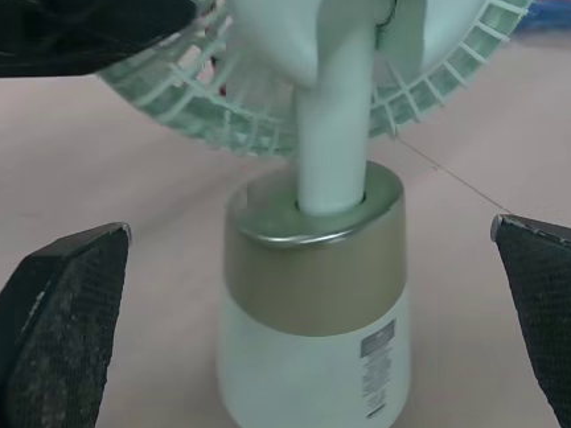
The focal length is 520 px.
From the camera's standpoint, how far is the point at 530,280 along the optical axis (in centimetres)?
8.8

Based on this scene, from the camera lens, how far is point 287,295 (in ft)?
0.495

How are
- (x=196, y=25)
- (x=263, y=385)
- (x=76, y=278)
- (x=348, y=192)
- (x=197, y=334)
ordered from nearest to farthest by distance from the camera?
(x=76, y=278)
(x=196, y=25)
(x=348, y=192)
(x=263, y=385)
(x=197, y=334)

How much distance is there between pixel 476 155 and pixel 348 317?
7.41 inches

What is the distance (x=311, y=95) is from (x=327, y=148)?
1.6cm

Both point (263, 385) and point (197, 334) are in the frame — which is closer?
point (263, 385)

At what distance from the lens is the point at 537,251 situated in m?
0.086

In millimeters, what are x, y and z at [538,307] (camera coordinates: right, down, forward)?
(41, 15, 86)

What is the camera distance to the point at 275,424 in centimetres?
17.6

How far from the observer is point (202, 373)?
0.223m

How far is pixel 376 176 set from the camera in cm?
15.6

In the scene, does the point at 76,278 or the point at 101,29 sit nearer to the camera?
the point at 76,278

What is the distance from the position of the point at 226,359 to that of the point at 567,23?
0.356m

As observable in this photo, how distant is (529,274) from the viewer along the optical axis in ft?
0.289

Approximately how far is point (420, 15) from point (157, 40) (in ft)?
0.188

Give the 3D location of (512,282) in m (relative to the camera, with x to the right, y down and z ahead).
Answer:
(0.040, 0.012, 0.095)

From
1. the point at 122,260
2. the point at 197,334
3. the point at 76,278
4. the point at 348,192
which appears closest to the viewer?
the point at 76,278

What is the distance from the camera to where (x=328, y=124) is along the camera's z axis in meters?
0.127

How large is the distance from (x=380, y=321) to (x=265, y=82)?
0.079 metres

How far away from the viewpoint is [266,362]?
16.7 cm

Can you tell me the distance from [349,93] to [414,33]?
0.025m

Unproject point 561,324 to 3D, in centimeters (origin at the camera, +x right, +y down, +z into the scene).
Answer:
(4.1, 1.7, 8.0)

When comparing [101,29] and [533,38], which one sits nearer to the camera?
[101,29]
